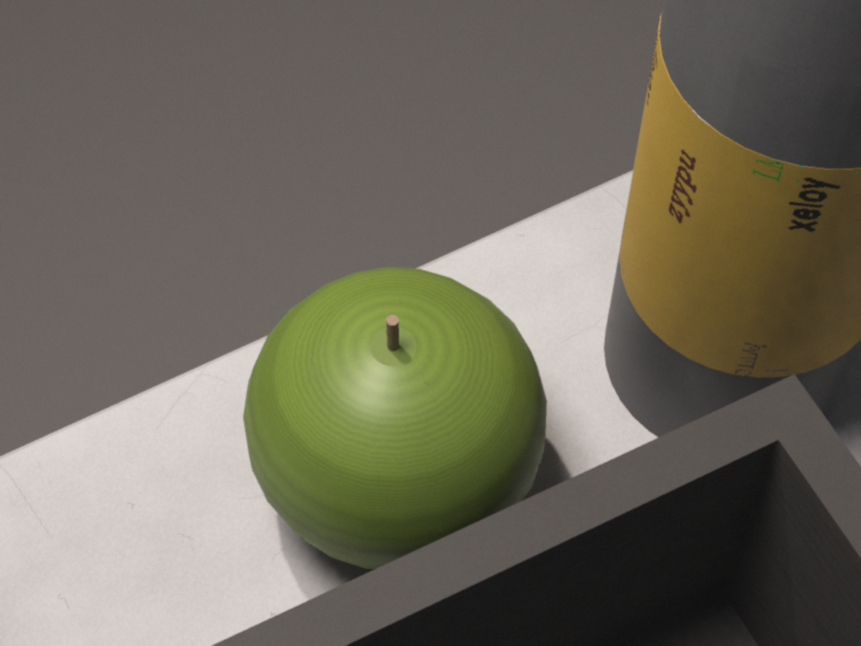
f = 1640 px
From the camera's point of view, is point (619, 75) or point (816, 392) farther away?
A: point (816, 392)
B: point (619, 75)
B: point (619, 75)
nearer the camera? point (278, 411) or point (737, 126)
A: point (278, 411)
B: point (737, 126)
B: point (737, 126)
How far off is point (687, 601) from whoever took this picture?
A: 25.3cm
B: 36.9cm
B: 36.9cm
How far apart are point (687, 601) and point (619, 75) in real space, point to point?
A: 185.5cm
B: 69.5cm
C: 113.5cm
D: 42.5cm
C: 113.5cm
